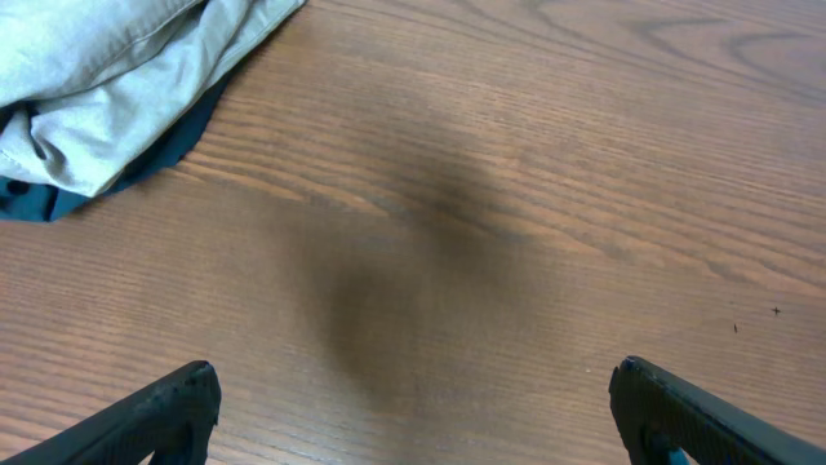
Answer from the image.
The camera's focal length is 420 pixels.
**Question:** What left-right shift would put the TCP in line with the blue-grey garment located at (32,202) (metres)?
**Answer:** left by 0.233

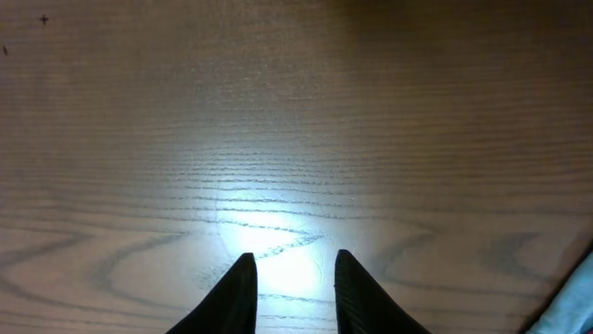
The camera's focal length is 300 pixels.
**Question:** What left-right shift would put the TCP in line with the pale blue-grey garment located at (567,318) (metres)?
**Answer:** right by 0.209

